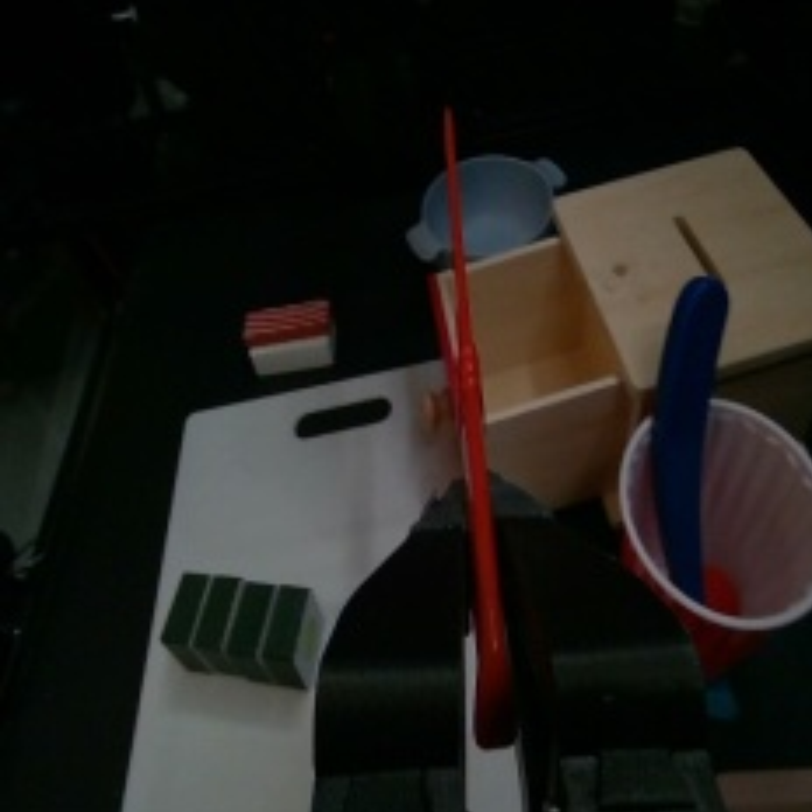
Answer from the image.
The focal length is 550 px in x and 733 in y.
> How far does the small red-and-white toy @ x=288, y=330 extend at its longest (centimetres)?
~8.0 centimetres
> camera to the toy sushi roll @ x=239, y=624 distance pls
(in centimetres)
~33.4 centimetres
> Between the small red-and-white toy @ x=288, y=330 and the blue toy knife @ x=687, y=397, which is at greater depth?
The small red-and-white toy
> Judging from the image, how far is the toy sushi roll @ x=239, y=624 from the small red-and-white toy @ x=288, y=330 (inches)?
~8.3 inches
